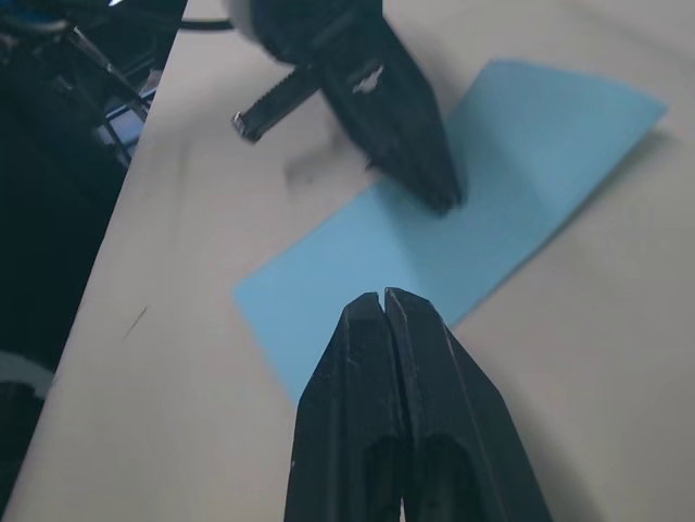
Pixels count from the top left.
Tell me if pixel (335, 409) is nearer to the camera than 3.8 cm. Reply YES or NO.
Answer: NO
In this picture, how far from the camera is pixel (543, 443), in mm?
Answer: about 102 mm
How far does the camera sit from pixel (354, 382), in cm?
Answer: about 6 cm
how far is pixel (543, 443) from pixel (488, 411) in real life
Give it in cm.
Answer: about 5 cm
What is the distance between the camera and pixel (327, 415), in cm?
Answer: about 6 cm
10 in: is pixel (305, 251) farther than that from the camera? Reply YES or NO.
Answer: NO
